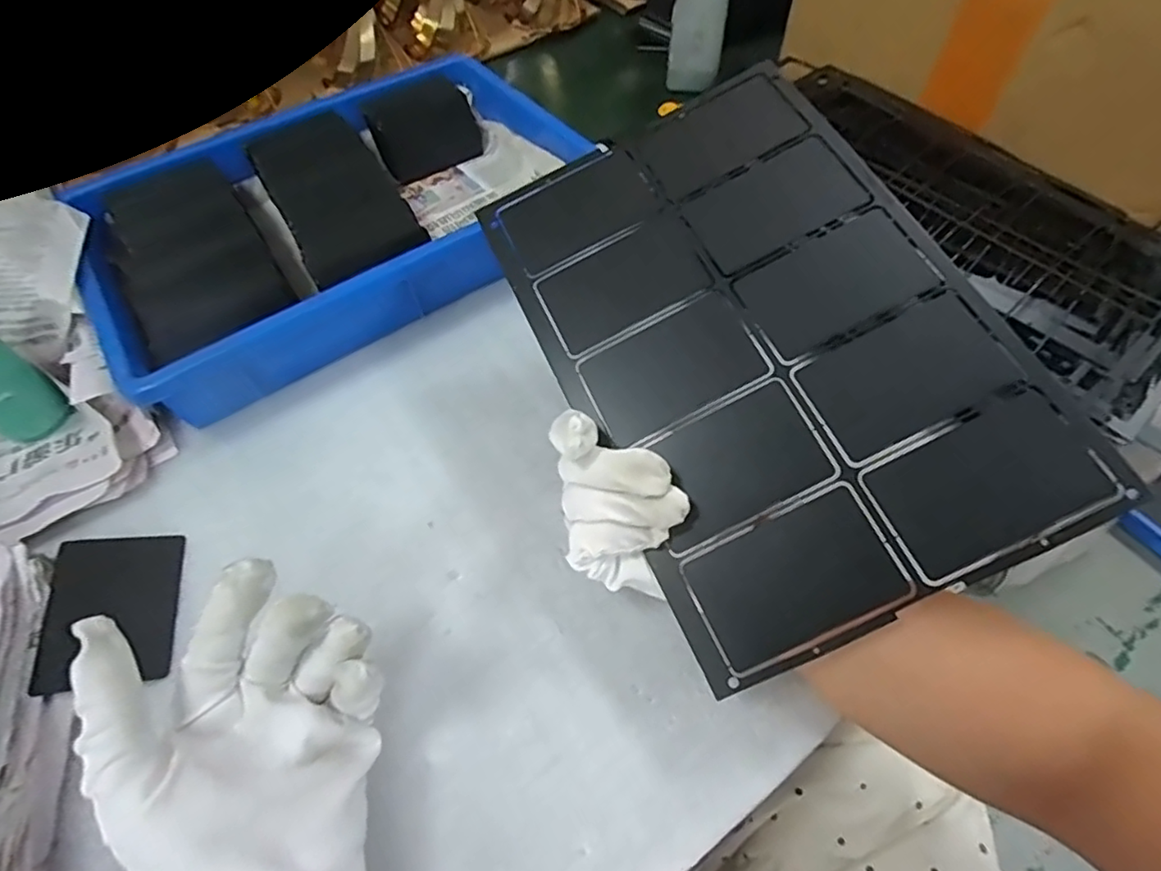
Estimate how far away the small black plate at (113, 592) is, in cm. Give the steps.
Opposite edges: (68, 541), (68, 691)
Real size ~ 8.1 cm
Size in the image = 691 - 541 = 150 px
Focal length ~ 590 px
Depth = focal length * real size / size in the image = 590 * 8.1 / 150 = 31.9 cm
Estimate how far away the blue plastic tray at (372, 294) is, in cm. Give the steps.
Opposite edges: (95, 325), (594, 143)
Real size ~ 42.8 cm
Size in the image = sqrt((594 - 95)**2 + (325 - 143)**2) = 531 px
Depth = focal length * real size / size in the image = 590 * 42.8 / 531 = 47.6 cm
